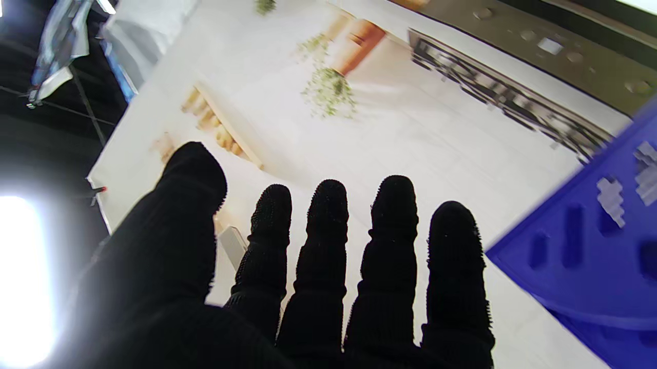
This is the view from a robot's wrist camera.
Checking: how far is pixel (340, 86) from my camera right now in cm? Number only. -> 65.6
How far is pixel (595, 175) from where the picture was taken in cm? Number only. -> 16.9
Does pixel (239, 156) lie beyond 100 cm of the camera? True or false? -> False.
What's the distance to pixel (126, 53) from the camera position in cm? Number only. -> 225.1
